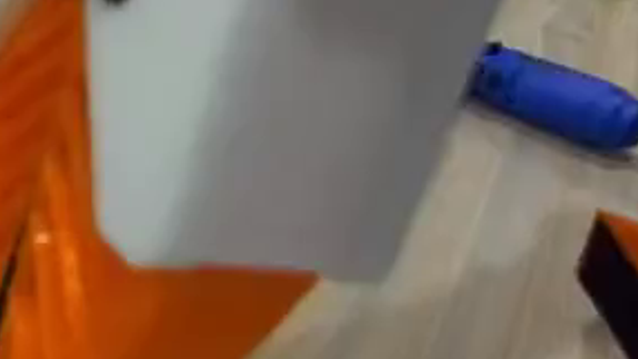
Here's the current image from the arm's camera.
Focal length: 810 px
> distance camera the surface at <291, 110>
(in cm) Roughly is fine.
9
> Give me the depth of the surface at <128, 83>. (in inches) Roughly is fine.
4
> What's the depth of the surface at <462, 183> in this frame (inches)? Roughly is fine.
21
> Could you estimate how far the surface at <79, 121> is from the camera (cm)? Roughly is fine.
12
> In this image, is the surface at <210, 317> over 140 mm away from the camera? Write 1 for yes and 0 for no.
0
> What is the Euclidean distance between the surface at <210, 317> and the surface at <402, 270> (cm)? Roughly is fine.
35
